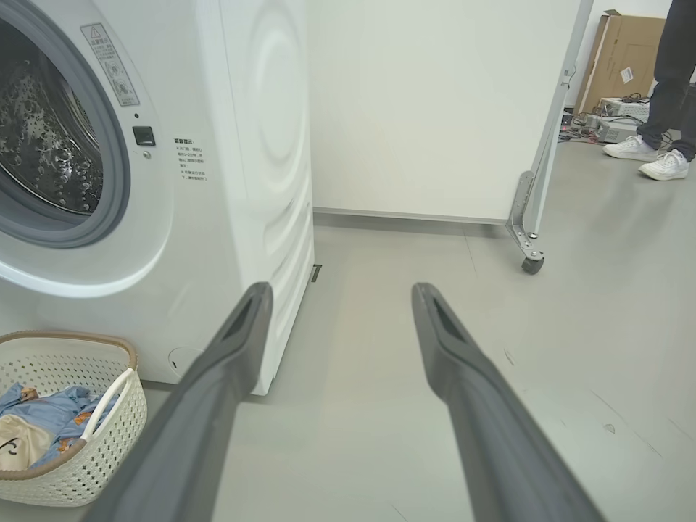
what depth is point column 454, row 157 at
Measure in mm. 1027
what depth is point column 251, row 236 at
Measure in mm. 499
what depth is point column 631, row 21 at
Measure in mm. 2421
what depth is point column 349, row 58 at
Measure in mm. 911
